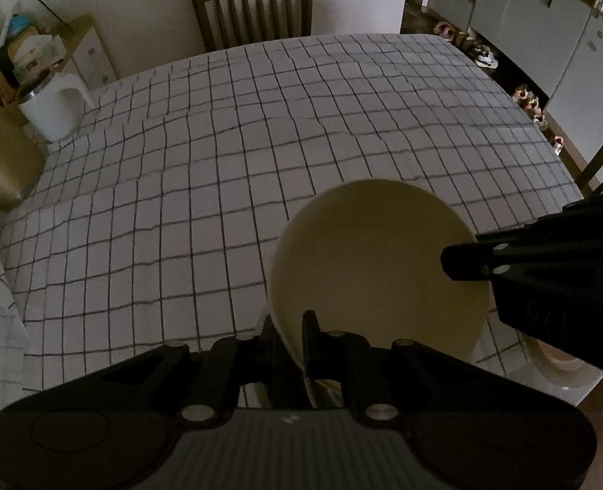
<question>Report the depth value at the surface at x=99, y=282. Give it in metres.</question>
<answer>0.324m</answer>
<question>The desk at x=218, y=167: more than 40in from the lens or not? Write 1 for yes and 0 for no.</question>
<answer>0</answer>
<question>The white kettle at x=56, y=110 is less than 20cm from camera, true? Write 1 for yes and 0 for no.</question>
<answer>0</answer>
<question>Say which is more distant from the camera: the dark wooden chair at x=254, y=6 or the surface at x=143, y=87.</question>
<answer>The dark wooden chair at x=254, y=6</answer>
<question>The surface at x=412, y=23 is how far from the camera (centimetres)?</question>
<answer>216.0cm</answer>
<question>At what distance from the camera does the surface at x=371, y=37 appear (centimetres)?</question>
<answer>57.1cm</answer>
